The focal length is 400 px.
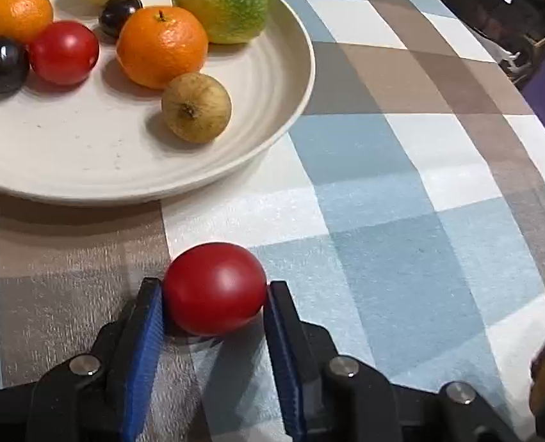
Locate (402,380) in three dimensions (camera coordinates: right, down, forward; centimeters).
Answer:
(5.3, 6.3, 14.2)

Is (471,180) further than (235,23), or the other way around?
(471,180)

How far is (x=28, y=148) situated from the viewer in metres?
0.138

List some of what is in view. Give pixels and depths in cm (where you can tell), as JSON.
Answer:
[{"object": "cream plate", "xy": [72, 184]}, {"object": "loose red tomato", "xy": [216, 288], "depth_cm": 11.2}]

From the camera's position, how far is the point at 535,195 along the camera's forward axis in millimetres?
230

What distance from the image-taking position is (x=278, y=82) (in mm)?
187

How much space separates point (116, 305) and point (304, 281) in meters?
0.070

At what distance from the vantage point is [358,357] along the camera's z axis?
0.142m

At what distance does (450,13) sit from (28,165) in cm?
40.9

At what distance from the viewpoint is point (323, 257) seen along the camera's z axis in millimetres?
159

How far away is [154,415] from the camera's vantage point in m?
0.112

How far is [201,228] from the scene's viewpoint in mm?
149

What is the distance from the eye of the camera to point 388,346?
5.82 inches

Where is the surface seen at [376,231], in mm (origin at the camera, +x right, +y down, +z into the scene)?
(47, 5, 173)

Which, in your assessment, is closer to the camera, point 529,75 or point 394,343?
point 394,343

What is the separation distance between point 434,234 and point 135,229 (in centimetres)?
13.8

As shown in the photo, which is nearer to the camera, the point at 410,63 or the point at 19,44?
the point at 19,44

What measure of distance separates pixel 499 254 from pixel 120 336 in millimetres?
192
